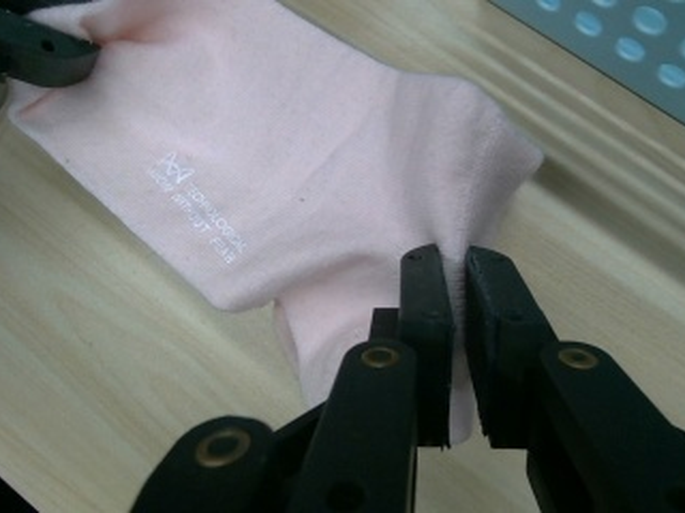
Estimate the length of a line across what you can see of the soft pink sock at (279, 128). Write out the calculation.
Real size ~ 7.2 cm
Opposite edges: (160, 254), (355, 49)
Size in the image = sqrt((355 - 160)**2 + (254 - 49)**2) = 283 px
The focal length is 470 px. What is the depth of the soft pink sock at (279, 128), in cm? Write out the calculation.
Distance = focal length * real size / size in the image = 470 * 7.2 / 283 = 12.0 cm
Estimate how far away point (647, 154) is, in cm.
16.0
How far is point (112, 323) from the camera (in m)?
0.17
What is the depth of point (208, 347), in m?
0.17
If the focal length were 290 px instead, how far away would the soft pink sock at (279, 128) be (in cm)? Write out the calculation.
Distance = focal length * real size / size in the image = 290 * 7.2 / 283 = 7.4 cm
